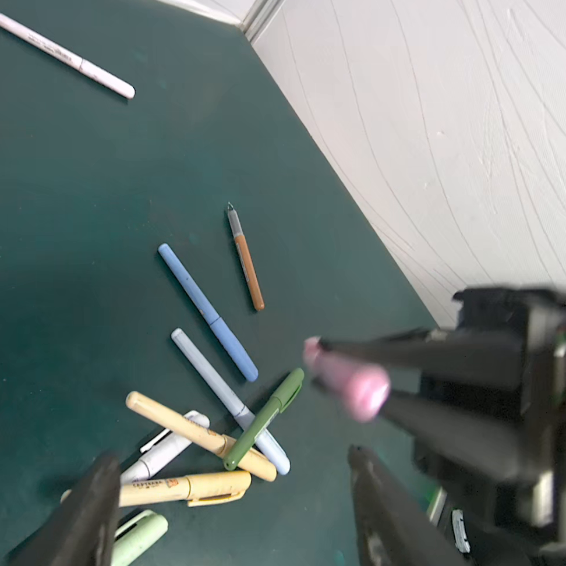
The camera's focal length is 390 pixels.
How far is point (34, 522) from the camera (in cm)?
21.2
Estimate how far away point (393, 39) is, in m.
0.644
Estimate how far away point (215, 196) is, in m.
0.449
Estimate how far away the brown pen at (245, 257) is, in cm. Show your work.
Real size: about 12.3 cm
Endpoints: (229, 202), (260, 310)
Size in the image = sqrt((260 - 229)^2 + (310 - 202)^2) = 112 px
Distance = focal length * real size / size in the image = 390 * 12.3 / 112 = 42.8 cm
